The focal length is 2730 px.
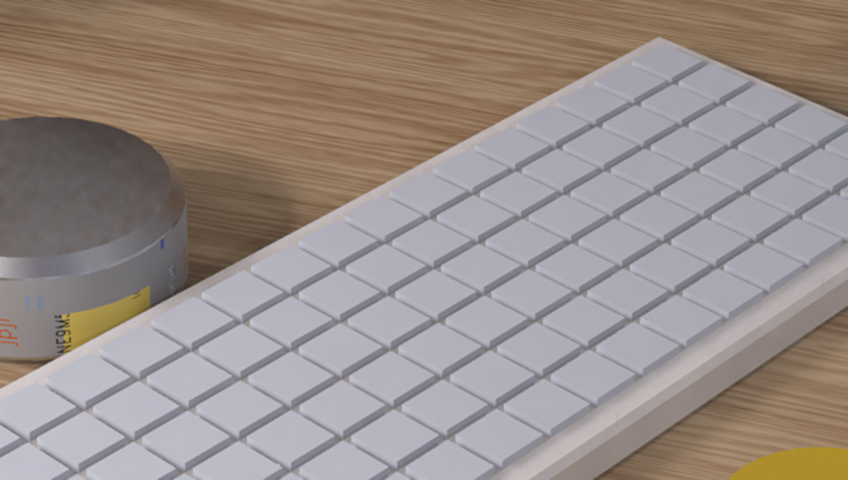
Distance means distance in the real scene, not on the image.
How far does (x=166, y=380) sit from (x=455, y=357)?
7.8 cm

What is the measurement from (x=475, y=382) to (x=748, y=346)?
3.17 inches

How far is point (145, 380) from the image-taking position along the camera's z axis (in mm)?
726

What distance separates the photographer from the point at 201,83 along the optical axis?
892 mm

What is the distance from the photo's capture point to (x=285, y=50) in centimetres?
91.3

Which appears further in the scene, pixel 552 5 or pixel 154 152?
pixel 552 5

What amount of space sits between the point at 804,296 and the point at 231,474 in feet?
0.59

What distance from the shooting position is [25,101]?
0.88 m

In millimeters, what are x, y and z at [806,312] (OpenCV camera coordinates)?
(108, 20, 768)

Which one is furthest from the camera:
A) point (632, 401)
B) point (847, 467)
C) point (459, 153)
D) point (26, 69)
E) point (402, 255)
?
point (26, 69)

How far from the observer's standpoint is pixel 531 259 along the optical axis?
775mm

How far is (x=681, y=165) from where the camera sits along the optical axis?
0.82m

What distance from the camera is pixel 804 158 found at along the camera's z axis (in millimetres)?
826

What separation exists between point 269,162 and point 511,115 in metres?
0.08

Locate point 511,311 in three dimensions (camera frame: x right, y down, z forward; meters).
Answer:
(0.024, 0.020, 0.752)

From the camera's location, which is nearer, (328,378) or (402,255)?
(328,378)

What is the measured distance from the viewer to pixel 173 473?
2.259ft

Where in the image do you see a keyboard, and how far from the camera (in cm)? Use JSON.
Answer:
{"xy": [482, 301], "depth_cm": 75.6}
